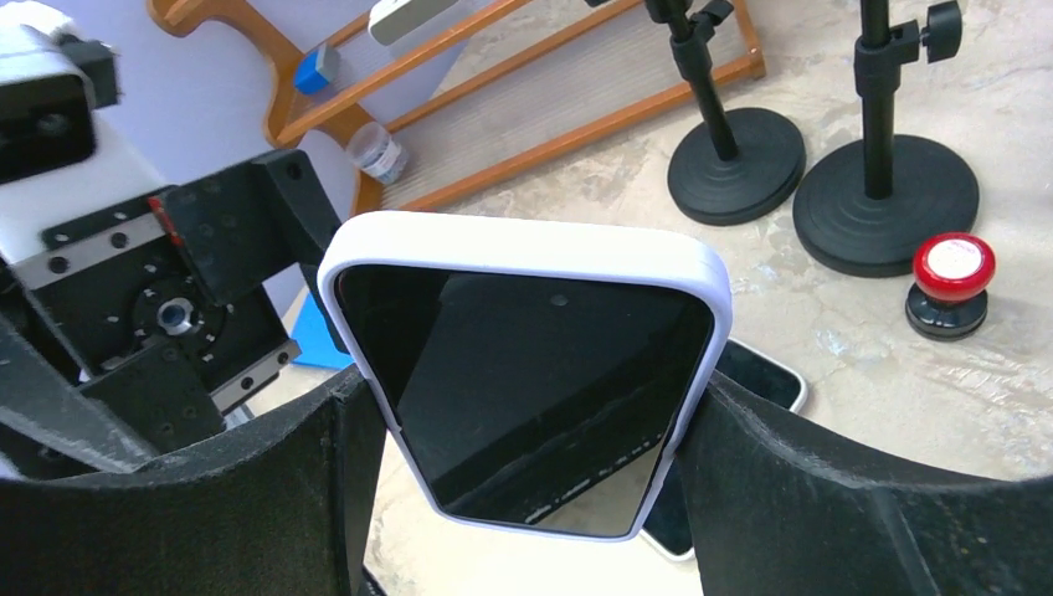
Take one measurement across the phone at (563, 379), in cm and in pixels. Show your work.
Real span ≈ 7.3 cm
Edge pixels: (355, 360), (701, 392)
Span in pixels = √((701 - 355)² + (392 - 360)²) = 347 px
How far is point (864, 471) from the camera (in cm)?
6.8
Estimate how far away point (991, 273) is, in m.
0.274
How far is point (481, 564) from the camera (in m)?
0.433
